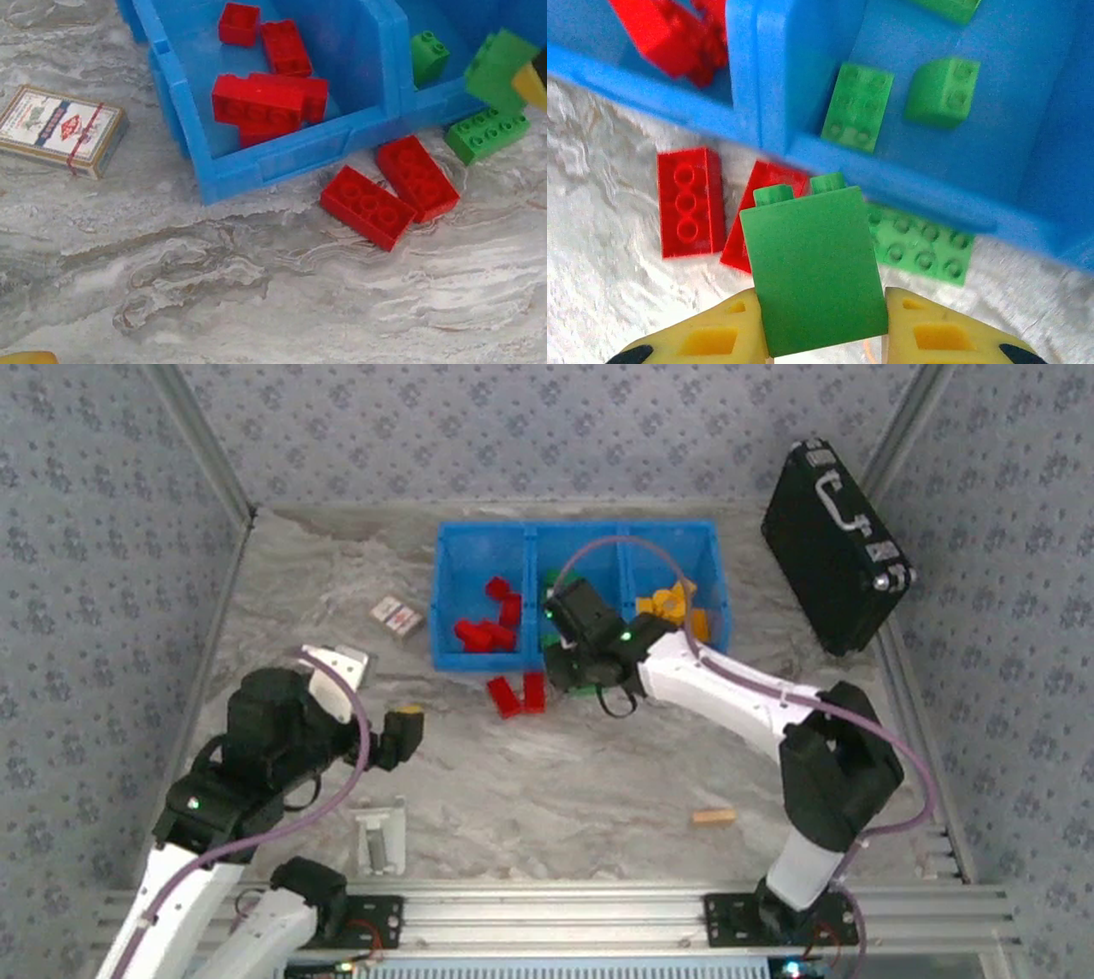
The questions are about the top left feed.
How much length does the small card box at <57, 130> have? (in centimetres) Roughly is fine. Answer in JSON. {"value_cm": 9}
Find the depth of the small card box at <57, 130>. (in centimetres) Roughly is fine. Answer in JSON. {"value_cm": 38}
